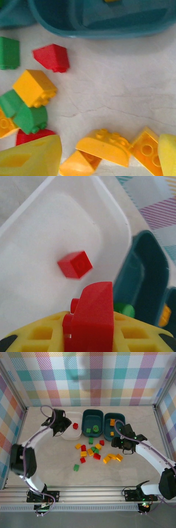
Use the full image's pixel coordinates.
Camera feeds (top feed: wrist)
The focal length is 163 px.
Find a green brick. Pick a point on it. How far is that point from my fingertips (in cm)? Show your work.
Where the fingertips would meet: at (109, 143), depth ≈ 9.3 cm
Green brick: at (1, 53), depth ≈ 21.5 cm
Forward = object depth - fingertip depth = 21.5 - 9.3 = 12.2 cm
Right of the fingertips ≈ -14.1 cm
Down from the fingertips ≈ -7.3 cm
Straight-line distance = √(forward² + right² + down²) = √(12.2² + (-14.1)² + (-7.3)²) = 20.0 cm
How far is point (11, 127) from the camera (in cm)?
22.3
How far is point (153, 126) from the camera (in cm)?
19.5
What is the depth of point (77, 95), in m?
0.221
